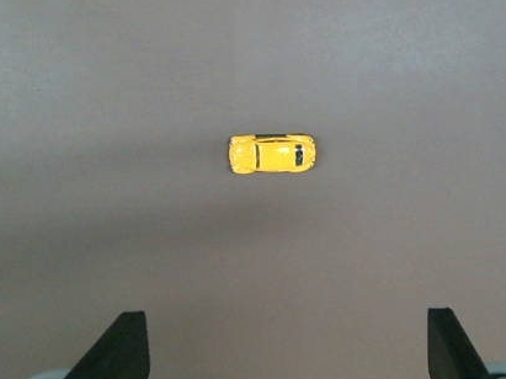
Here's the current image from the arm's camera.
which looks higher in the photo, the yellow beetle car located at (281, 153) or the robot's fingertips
the yellow beetle car located at (281, 153)
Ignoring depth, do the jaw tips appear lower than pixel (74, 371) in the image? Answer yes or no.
no
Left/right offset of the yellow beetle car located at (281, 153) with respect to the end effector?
3.1 cm left
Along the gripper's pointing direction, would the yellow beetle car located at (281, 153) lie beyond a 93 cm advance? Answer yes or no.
no
